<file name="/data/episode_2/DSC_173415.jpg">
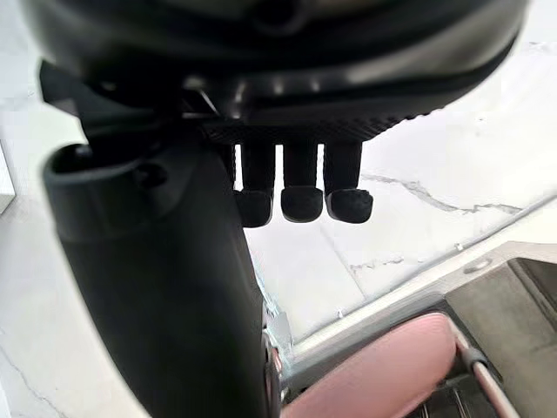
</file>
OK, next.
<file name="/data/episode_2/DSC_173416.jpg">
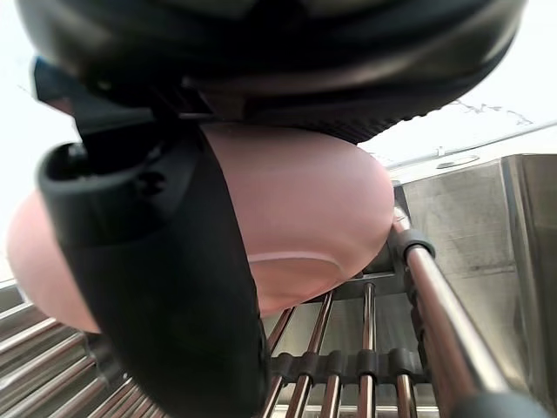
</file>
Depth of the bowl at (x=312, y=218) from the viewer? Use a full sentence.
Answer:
The bowl at (x=312, y=218) appears at a camera distance of 8.1 centimeters.
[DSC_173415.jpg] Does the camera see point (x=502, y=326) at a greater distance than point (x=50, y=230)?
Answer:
no
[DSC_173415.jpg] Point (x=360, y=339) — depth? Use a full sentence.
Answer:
Point (x=360, y=339) lies at roughly 25.9 centimeters from the camera.
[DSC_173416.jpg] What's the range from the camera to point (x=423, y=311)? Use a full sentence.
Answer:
Measured from the camera, point (x=423, y=311) is 6.3 centimeters away.
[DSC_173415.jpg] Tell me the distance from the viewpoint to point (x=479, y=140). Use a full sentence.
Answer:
The range from the camera to point (x=479, y=140) is 37.7 centimeters.
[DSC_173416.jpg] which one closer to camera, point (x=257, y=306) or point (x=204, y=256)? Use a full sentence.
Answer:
Of point (x=257, y=306) and point (x=204, y=256), the one in front from the camera's view is point (x=204, y=256).
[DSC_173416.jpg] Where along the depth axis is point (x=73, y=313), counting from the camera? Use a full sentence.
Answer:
The distance from the camera to point (x=73, y=313) is 8.4 centimeters.
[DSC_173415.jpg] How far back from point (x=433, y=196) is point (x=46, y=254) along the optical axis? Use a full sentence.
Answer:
The distance from the camera to point (x=46, y=254) exceeds that to point (x=433, y=196) by 29.3 centimeters.
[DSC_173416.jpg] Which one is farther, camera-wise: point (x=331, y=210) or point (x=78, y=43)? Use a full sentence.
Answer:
Between point (x=331, y=210) and point (x=78, y=43), the more distant from the lens is point (x=331, y=210).
